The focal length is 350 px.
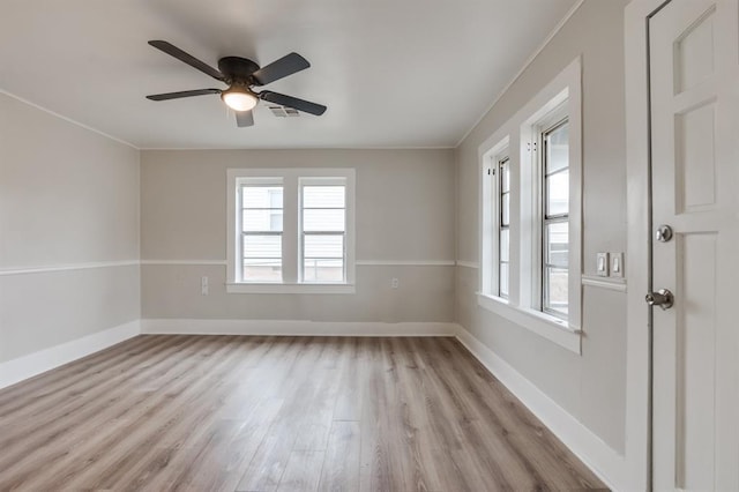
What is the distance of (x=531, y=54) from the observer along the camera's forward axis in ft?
7.92

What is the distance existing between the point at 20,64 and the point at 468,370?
4283mm

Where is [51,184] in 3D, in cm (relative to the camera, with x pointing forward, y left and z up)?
(343, 308, 60)

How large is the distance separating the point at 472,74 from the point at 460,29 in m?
0.61

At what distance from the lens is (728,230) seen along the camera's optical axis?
3.85ft

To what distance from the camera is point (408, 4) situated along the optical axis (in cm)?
191

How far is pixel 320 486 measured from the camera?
172cm

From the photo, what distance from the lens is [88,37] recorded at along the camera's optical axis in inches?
86.2

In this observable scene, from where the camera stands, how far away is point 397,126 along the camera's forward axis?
3836 millimetres

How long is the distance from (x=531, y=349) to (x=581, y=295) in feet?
2.44

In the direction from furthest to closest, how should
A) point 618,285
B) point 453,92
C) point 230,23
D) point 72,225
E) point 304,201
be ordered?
1. point 304,201
2. point 72,225
3. point 453,92
4. point 230,23
5. point 618,285

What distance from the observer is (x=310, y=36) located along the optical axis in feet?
7.18

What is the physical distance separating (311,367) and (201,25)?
282 centimetres

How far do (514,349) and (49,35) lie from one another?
3806 millimetres

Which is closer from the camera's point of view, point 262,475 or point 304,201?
point 262,475

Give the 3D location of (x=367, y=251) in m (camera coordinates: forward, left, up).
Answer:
(4.69, 0.02, -0.07)

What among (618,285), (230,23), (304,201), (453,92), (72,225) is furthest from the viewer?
(304,201)

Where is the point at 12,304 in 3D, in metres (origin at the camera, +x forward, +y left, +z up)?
(3.08, 3.11, -0.51)

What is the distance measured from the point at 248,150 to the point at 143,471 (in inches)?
149

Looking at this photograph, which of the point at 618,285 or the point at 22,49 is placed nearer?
the point at 618,285

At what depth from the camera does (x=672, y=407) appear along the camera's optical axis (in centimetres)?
137

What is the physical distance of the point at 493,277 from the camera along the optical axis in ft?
11.5

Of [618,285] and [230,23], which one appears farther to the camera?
[230,23]
